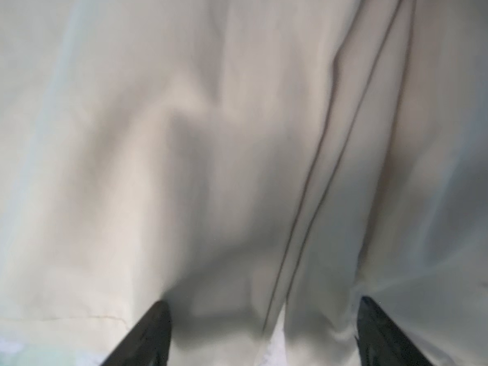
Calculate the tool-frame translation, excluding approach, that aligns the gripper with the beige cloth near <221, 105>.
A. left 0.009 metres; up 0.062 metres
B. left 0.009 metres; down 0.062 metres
A
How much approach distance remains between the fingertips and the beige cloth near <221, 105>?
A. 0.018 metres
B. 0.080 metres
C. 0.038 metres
A
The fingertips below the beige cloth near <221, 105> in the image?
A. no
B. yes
B
